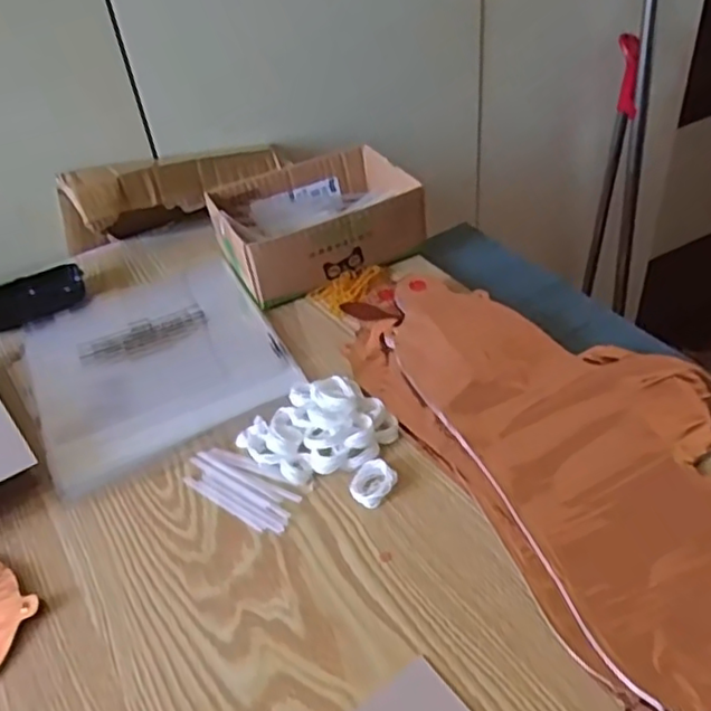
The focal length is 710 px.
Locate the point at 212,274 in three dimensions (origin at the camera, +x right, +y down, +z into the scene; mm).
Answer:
(-145, -83, 719)

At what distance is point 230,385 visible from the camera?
59.0 cm

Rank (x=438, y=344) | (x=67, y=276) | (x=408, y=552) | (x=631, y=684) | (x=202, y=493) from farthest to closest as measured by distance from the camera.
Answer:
(x=67, y=276) → (x=438, y=344) → (x=202, y=493) → (x=408, y=552) → (x=631, y=684)

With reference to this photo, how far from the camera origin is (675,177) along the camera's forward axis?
1.90m

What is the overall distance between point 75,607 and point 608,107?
3.321 ft

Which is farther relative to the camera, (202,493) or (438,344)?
(438,344)

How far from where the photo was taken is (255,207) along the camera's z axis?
2.388 ft

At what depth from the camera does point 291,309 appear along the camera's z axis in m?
0.67

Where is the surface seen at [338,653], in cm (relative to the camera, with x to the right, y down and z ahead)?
(-1.0, 17.3, 40.9)

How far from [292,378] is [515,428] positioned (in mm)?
188

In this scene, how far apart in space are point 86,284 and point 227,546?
1.268 ft

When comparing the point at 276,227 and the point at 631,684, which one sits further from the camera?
the point at 276,227

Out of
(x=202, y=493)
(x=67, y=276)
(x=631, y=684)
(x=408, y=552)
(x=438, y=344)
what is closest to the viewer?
(x=631, y=684)

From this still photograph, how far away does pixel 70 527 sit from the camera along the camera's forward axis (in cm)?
49.8

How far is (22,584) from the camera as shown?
46.1cm

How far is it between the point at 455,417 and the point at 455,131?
603mm

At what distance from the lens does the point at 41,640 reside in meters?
0.43

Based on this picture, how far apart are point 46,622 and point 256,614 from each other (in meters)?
0.13

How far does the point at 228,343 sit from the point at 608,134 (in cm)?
78.4

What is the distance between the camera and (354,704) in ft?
1.27

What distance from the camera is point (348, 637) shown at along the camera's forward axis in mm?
415

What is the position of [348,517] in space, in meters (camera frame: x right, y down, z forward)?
(-0.005, 0.110, 0.480)

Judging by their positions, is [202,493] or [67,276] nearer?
[202,493]
